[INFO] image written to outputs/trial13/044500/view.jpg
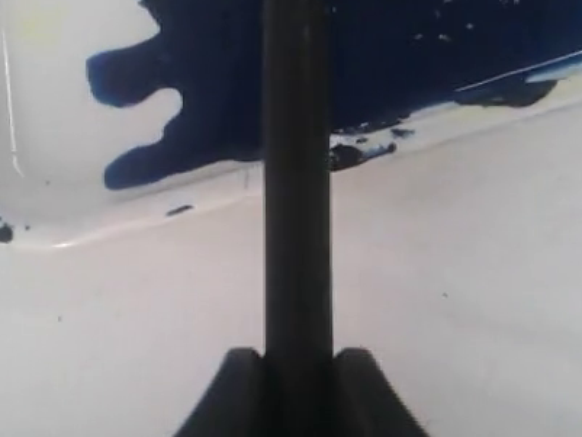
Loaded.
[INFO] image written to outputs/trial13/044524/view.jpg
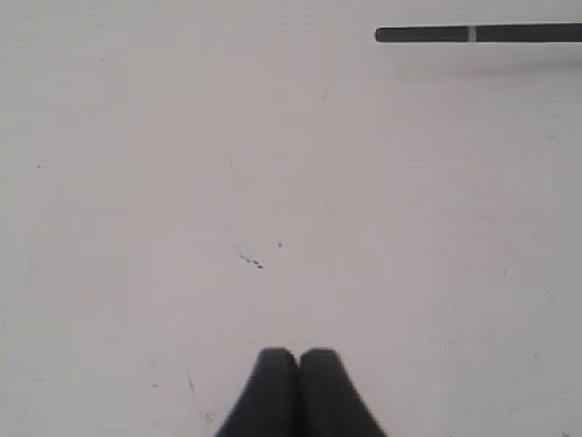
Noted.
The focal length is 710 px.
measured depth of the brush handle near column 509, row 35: 17 inches.
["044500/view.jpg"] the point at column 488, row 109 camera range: 7 inches.
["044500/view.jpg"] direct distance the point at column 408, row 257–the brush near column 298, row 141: 3 inches.
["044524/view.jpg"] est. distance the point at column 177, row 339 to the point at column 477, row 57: 11 inches.
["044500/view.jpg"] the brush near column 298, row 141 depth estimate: 4 inches.
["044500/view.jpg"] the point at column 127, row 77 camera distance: 8 inches.
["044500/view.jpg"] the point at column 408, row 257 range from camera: 7 inches.
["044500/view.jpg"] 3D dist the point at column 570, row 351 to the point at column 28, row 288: 5 inches.
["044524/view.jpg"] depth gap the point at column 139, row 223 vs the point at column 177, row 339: 2 inches.
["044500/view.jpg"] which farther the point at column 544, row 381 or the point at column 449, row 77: The point at column 449, row 77.
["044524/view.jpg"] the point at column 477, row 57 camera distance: 18 inches.
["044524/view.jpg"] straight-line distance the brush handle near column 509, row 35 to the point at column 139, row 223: 9 inches.
